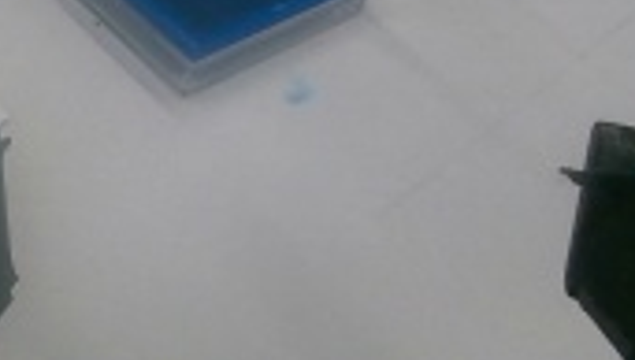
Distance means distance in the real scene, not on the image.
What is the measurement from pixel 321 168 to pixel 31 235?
85 mm

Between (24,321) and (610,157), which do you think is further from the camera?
(24,321)

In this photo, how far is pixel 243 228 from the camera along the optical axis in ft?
0.696

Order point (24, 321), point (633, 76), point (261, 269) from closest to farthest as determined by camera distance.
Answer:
point (24, 321) < point (261, 269) < point (633, 76)

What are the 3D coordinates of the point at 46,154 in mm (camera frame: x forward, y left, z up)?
(206, 71, 7)

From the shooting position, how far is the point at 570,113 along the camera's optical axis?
29.2 centimetres

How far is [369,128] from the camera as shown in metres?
0.253

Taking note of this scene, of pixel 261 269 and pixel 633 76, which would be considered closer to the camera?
pixel 261 269

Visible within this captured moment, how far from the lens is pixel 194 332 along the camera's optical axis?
0.188 meters

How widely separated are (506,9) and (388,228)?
0.448 ft

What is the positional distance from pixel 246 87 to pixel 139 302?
85 millimetres

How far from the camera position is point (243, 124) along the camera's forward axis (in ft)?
0.777

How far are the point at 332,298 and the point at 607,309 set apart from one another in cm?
11.6

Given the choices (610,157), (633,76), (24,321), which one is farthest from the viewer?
(633,76)

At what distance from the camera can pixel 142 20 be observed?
234 mm

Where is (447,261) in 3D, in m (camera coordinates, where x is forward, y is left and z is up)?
(0.228, -0.035, -0.022)

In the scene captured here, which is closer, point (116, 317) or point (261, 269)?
point (116, 317)

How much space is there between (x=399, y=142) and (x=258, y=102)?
0.045m

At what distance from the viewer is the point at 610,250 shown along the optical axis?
94mm

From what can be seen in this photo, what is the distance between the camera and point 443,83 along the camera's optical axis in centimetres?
28.0

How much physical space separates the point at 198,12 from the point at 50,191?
74 millimetres

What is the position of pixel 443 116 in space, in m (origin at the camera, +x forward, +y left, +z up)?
(0.268, -0.040, 0.021)

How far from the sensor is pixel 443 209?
24.1cm
